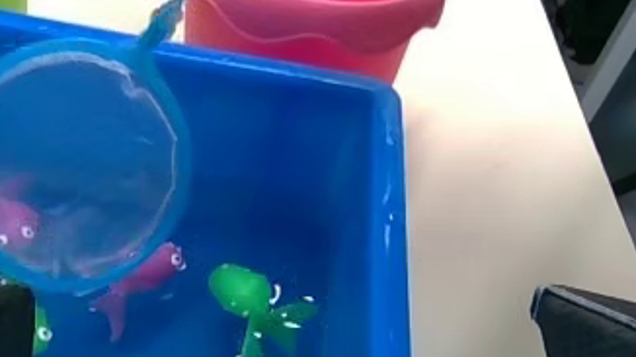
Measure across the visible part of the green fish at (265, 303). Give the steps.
Actual size ≈ 2.9 cm
Endpoints: (252, 271), (285, 352)
Size in the image = sqrt((285 - 252)^2 + (352 - 271)^2) = 87 px
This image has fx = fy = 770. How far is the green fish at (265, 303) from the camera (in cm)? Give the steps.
Depth = focal length * actual size / size in the image = 770 * 2.9 / 87 = 25.7 cm
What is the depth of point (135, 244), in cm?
22.7
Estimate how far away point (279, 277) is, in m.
0.271
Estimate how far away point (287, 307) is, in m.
0.260
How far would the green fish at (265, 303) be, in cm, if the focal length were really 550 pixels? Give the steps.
Depth = focal length * actual size / size in the image = 550 * 2.9 / 87 = 18.3 cm
